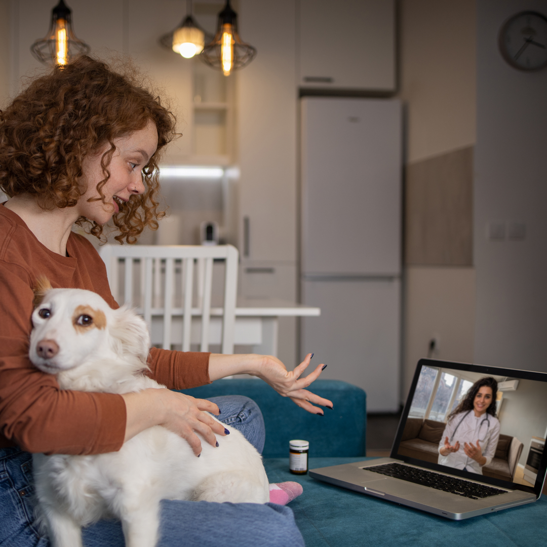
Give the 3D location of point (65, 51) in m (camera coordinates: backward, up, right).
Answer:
(-2.50, 0.99, -0.93)

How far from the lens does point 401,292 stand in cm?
376

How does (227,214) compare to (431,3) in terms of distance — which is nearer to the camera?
(431,3)

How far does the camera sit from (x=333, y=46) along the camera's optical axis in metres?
3.68

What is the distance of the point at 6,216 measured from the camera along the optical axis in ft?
3.04

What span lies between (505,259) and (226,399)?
220 cm

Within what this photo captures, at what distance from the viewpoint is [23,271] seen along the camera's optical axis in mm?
847

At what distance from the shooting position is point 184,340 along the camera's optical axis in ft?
6.59

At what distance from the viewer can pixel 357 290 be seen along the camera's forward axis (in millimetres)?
3662

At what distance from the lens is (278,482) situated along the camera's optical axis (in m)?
1.33

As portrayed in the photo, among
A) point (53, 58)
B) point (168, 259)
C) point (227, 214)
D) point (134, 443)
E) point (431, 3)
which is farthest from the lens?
point (227, 214)

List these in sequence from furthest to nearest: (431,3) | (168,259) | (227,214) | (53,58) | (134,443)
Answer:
(227,214)
(431,3)
(53,58)
(168,259)
(134,443)

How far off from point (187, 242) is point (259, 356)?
124 inches

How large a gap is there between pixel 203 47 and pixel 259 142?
2.23ft

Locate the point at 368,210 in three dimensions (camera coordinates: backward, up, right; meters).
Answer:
(-3.64, 0.41, 0.62)

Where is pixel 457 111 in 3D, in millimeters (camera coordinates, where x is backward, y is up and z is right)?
(-3100, 903, 1024)

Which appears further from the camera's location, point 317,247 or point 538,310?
point 317,247

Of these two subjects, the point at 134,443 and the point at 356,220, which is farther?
the point at 356,220

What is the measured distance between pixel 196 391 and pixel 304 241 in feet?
7.19

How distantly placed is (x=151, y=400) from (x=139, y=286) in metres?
2.93

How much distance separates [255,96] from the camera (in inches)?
143

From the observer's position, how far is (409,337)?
12.0 feet

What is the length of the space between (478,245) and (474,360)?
61cm
